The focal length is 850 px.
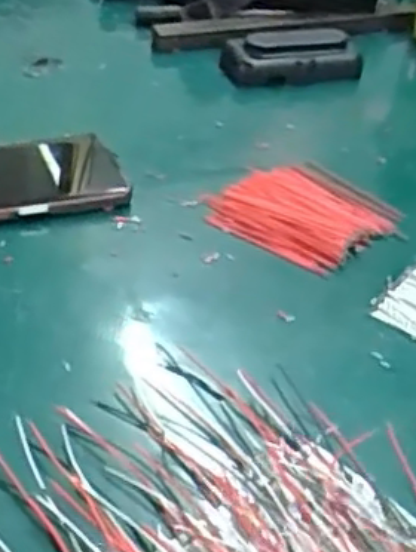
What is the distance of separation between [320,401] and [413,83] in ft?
1.268

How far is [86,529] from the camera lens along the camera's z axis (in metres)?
0.331

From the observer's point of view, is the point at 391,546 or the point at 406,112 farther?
the point at 406,112

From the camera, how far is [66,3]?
78.6cm

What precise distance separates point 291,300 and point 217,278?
1.76 inches

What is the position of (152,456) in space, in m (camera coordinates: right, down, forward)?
(-0.025, 0.081, 0.374)

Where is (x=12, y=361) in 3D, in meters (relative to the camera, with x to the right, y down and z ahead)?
(-0.097, 0.043, 0.415)

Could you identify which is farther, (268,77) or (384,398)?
(268,77)

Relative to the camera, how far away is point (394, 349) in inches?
17.64

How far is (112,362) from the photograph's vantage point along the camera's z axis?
41.6 cm

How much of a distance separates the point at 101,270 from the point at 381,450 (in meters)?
0.192

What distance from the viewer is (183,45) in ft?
2.315

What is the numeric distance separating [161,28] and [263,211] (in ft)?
0.878

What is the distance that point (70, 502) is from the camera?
338 millimetres

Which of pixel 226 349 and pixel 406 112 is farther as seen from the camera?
pixel 406 112

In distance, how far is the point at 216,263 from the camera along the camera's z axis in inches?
19.39

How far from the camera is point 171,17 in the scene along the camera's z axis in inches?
28.46

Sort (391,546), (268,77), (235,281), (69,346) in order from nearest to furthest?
(391,546)
(69,346)
(235,281)
(268,77)

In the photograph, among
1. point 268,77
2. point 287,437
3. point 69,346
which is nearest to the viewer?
point 287,437

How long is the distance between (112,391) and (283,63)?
1.163 ft

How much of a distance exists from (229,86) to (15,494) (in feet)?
1.357

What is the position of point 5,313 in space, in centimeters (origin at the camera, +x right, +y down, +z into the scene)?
(-10.7, 2.0, 44.2)

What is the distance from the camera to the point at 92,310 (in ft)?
1.470
